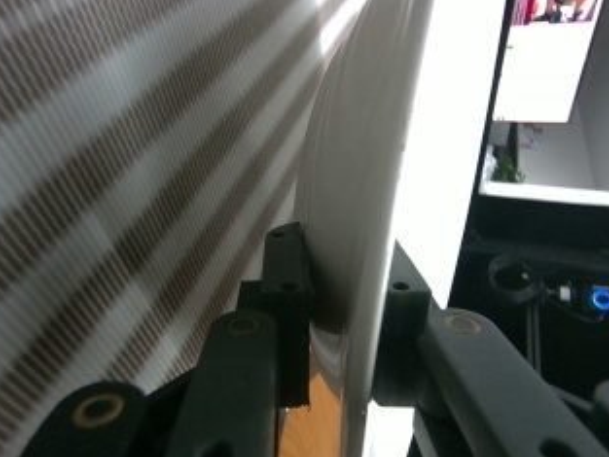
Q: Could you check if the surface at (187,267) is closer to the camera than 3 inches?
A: nope
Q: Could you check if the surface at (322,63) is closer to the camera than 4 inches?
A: nope
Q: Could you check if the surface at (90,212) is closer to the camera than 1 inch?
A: nope
